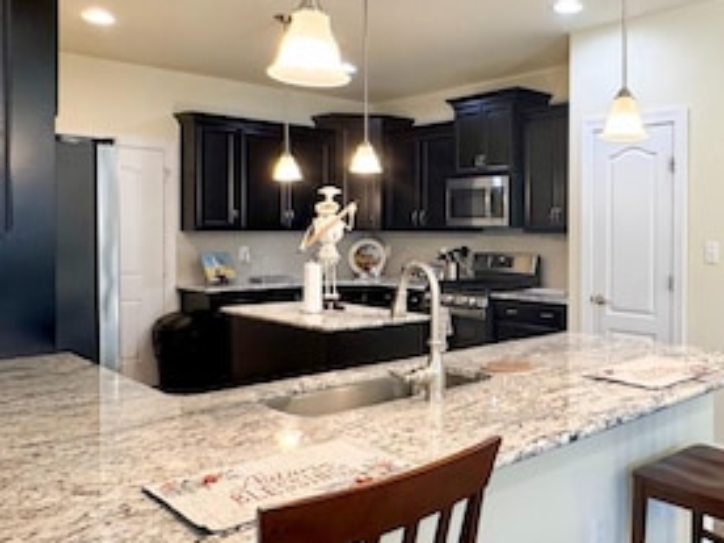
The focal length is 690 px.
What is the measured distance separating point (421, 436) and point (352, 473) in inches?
10.8

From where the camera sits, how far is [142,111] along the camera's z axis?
621cm

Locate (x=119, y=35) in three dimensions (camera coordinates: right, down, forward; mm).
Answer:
(-1542, -1622, 5240)

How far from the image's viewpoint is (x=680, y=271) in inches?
148

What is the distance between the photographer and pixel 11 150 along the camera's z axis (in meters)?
2.82

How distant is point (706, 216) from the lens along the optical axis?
3.62 metres

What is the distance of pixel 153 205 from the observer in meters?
6.26

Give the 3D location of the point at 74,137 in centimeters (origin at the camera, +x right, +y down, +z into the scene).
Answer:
(-184, -93, 538)

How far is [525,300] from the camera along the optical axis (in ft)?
16.2

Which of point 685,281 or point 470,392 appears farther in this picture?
point 685,281

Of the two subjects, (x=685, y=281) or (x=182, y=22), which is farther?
(x=182, y=22)

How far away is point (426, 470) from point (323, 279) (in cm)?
386

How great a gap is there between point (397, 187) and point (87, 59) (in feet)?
8.44

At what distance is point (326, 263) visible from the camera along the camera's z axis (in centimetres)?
450

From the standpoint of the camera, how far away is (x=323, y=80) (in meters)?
1.99

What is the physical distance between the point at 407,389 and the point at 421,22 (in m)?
2.84

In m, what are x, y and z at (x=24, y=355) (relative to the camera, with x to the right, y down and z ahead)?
(-1.32, 0.34, 3.37)

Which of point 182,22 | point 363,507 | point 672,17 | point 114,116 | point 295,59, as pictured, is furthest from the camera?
point 114,116

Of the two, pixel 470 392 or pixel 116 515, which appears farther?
pixel 470 392

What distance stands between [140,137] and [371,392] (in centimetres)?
451

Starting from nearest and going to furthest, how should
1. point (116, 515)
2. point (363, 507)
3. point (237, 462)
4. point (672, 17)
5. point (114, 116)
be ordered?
1. point (363, 507)
2. point (116, 515)
3. point (237, 462)
4. point (672, 17)
5. point (114, 116)

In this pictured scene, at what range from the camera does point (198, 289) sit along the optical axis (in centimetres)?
616

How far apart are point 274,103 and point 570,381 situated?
5346 millimetres
